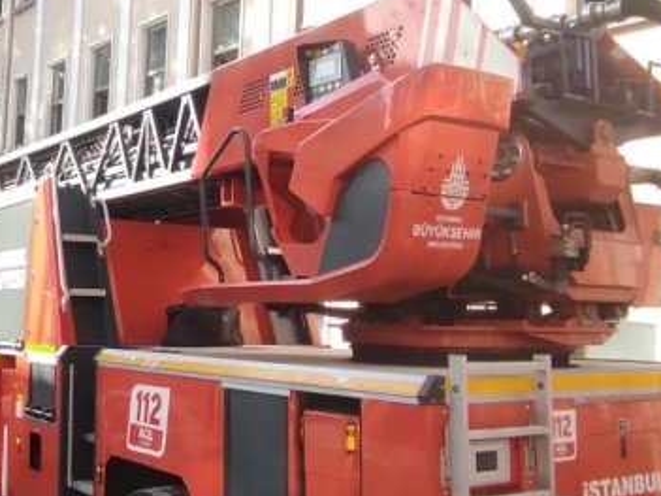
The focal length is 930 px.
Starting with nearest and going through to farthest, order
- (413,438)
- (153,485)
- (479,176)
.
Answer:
(413,438), (479,176), (153,485)

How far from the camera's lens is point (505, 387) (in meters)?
3.54

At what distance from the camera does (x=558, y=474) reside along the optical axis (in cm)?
375

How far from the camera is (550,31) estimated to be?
4.39 m

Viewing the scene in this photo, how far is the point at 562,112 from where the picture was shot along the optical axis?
14.5 feet

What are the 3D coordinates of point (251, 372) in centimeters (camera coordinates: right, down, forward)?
(-35, 53, 403)

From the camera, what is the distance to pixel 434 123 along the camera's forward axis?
3.77m

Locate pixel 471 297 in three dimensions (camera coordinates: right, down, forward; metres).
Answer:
(0.58, 0.21, 4.31)

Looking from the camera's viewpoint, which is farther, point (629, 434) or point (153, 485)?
point (153, 485)

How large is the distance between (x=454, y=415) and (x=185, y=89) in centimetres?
322

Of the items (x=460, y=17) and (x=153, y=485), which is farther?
(x=153, y=485)

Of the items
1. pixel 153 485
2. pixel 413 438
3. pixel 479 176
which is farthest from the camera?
pixel 153 485

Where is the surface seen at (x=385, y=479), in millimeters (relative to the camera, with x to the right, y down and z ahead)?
(169, 804, 3378)

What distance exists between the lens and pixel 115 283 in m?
6.24

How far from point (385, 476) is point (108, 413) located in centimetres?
230

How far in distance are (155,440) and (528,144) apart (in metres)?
2.27

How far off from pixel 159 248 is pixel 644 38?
4.90m

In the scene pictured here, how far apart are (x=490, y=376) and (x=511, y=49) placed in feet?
5.11

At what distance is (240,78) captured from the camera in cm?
530

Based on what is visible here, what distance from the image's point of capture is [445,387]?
11.0 ft

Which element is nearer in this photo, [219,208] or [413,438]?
[413,438]

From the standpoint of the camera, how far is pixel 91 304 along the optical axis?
609 centimetres

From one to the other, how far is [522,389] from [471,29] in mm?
1492
